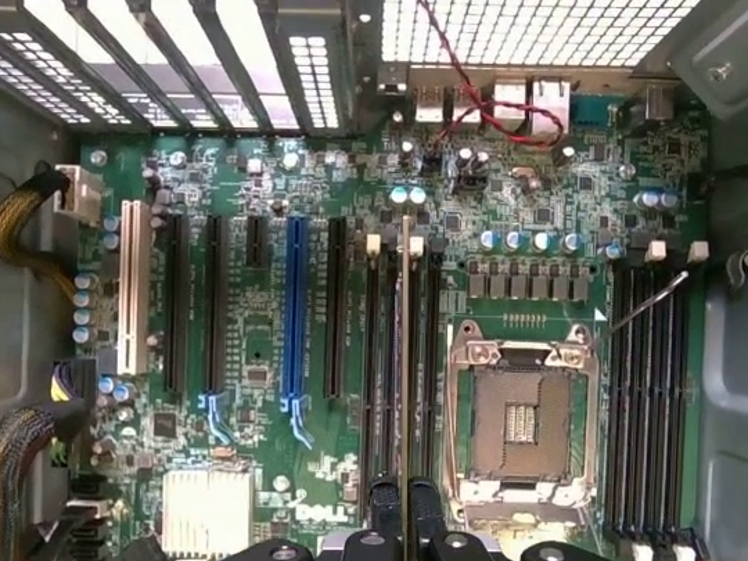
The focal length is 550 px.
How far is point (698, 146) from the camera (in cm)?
27.5
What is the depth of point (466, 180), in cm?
26.8
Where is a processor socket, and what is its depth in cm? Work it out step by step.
Location: (518, 424)
Edge pixels: (518, 502), (523, 341)
Apparent size = sqrt((523 - 518)^2 + (502 - 341)^2) = 161 px
True size: about 8.1 cm
Distance from the camera = focal length * true size / apparent size = 550 * 8.1 / 161 = 27.7 cm
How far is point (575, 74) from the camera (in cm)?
24.2
